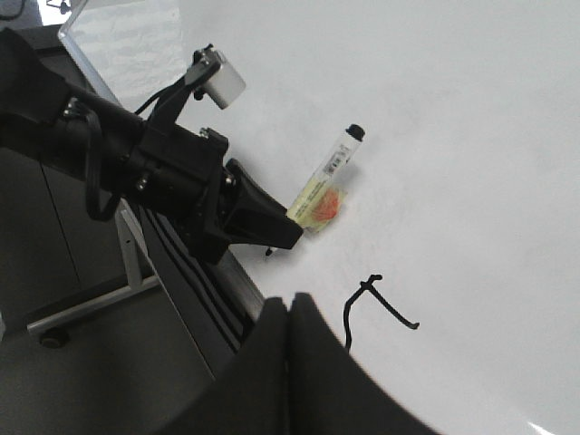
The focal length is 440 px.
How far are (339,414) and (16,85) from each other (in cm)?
27.0

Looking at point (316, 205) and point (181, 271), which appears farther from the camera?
point (181, 271)

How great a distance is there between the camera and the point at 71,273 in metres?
1.216

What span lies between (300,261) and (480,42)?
219 millimetres

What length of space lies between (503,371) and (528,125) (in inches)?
6.30

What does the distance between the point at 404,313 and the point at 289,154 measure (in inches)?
6.97

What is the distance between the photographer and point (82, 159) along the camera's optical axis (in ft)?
0.916

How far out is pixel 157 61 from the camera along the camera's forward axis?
0.573m

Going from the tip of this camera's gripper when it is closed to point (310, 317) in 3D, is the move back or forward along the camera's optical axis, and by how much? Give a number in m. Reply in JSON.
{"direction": "back", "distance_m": 0.020}

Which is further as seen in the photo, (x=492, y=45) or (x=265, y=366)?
(x=492, y=45)

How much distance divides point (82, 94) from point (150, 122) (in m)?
0.043

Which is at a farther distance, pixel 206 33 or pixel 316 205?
pixel 206 33

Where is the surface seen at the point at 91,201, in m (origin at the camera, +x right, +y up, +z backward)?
(-0.125, 0.004, -0.276)

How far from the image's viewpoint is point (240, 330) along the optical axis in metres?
0.553

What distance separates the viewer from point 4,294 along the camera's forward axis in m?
1.146

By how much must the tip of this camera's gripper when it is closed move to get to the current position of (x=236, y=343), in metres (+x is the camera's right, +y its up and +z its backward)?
(-0.073, -0.142, -0.452)

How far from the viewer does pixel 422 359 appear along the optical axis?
11.79 inches

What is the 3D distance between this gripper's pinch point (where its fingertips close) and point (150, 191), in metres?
0.207

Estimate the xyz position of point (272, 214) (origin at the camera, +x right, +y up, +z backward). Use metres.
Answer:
(-0.016, -0.005, -0.326)

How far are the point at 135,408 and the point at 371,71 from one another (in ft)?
3.695

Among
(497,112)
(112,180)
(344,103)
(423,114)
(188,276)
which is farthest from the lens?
(188,276)

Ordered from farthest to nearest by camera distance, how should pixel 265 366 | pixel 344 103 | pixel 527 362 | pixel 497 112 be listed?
pixel 344 103, pixel 497 112, pixel 527 362, pixel 265 366

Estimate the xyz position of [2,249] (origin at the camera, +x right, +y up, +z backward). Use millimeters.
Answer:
(-685, -98, -1054)

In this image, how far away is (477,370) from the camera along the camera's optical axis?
280mm

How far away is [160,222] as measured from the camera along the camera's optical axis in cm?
67.1

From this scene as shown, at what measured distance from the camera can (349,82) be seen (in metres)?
0.394

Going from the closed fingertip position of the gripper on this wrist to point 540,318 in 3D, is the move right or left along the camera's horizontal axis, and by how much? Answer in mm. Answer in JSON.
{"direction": "right", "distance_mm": 147}
